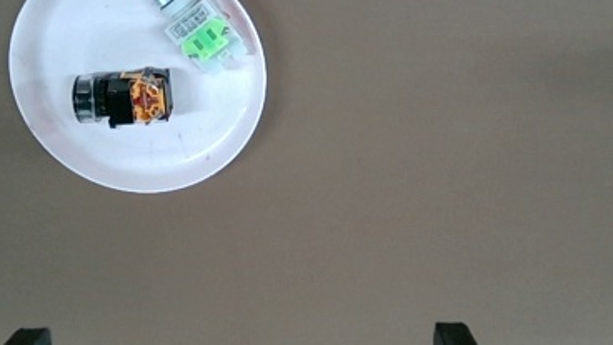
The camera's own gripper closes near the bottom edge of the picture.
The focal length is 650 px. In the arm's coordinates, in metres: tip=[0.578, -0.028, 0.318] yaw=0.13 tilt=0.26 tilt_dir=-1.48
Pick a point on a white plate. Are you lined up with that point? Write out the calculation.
White plate: pixel (89, 20)
Going straight down, the gripper lands at: (277, 28)
Error right in the image ≈ -0.137 m
Error up in the image ≈ 0.009 m
Image right, in the arm's axes = (cos(yaw), sin(yaw)) = (cos(0.13), sin(0.13)) = (0.992, 0.130)
Image up, in the arm's axes = (-sin(yaw), cos(yaw)) = (-0.130, 0.992)
Move = error right × image right + error up × image up = -0.137 × (0.992, 0.130) + 0.009 × (-0.130, 0.992) = (-0.137, -0.009) m
Goal = tip + move = (0.578, -0.028) + (-0.137, -0.009) = (0.441, -0.037) m
Distance to move = √((-0.137)² + (-0.009)²) = 0.137 m
Lined up (within 0.02 m)? 0.137 ≥ 0.02, so no
